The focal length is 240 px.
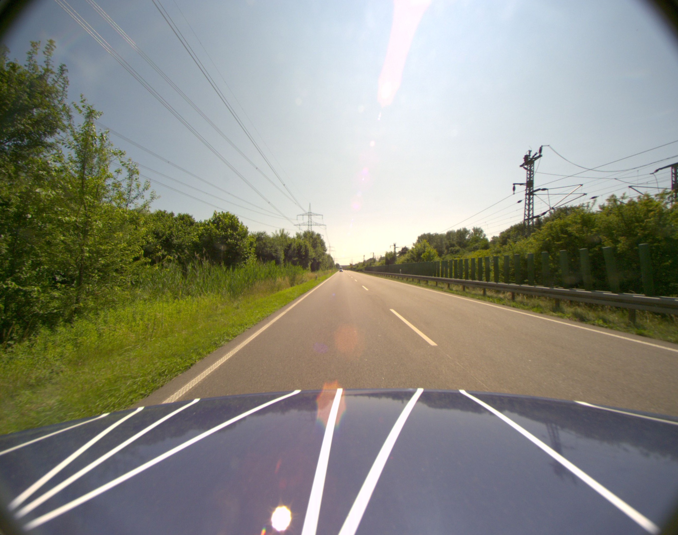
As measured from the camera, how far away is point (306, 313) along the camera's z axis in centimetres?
890

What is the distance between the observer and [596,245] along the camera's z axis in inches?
359

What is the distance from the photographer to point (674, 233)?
293 inches

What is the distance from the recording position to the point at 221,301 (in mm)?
12157

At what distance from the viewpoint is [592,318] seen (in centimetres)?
820

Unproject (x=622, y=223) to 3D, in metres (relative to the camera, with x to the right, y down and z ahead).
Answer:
(10.22, -1.70, 8.63)

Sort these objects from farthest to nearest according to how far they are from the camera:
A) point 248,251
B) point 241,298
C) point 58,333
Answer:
1. point 248,251
2. point 241,298
3. point 58,333

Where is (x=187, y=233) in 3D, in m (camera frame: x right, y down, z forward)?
(-15.32, -3.63, 23.89)

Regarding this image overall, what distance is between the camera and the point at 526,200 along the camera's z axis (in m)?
20.9

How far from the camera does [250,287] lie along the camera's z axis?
1270 cm

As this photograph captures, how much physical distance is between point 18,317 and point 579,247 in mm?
18490

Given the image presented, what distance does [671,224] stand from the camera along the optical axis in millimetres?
8127

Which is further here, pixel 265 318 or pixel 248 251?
pixel 248 251

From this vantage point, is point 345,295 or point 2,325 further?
point 345,295

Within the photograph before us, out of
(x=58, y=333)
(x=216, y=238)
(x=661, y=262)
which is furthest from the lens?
(x=216, y=238)

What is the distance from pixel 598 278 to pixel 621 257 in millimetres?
919

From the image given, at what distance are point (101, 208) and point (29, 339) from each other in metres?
4.20

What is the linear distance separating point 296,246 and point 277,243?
13.5m

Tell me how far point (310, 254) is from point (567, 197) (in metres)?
32.6

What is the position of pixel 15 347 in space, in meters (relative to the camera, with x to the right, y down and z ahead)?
(-7.97, 1.89, 5.84)

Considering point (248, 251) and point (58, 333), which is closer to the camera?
point (58, 333)

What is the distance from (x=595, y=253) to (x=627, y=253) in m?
0.83

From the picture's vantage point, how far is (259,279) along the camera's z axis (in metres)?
14.7
